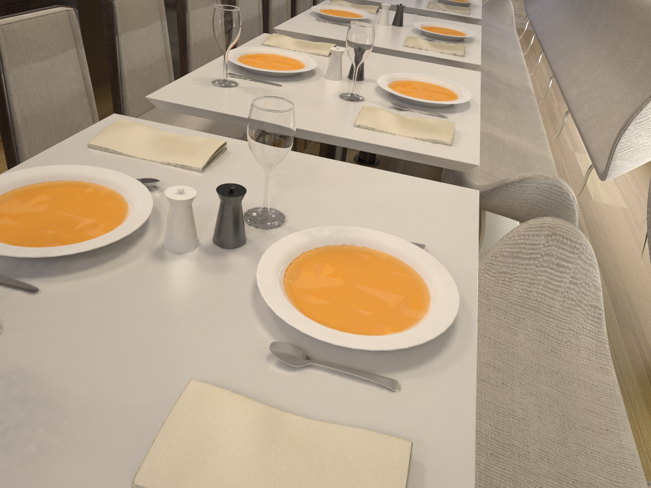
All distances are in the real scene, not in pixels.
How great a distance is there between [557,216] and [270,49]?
116cm

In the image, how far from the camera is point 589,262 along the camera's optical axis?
1.37 meters

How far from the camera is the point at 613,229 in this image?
2.90 meters

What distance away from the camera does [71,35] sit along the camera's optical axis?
1808mm

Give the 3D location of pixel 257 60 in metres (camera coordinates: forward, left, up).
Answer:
(1.98, 0.24, 0.56)

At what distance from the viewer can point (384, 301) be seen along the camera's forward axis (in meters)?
0.87

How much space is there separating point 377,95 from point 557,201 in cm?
65

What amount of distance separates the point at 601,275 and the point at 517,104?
105cm

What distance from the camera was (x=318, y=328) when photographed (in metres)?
0.78

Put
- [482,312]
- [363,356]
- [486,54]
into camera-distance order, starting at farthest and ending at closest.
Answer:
[486,54], [482,312], [363,356]

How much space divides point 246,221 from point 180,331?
318 mm

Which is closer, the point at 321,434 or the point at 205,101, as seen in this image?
the point at 321,434

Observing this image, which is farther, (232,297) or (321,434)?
(232,297)

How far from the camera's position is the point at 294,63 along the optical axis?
2003 millimetres

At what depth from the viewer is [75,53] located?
1.84 meters

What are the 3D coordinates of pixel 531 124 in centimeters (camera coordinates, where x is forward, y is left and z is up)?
(281, -103, 48)

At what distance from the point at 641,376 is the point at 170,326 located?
5.90 feet

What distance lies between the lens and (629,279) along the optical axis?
2.49m

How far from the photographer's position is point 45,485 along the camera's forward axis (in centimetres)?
57

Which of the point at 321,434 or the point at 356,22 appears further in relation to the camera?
the point at 356,22

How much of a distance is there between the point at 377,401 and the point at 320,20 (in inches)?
95.2

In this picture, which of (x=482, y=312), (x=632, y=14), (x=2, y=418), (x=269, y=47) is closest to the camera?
(x=2, y=418)

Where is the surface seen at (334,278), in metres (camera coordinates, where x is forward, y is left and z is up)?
(0.91, -0.01, -0.09)
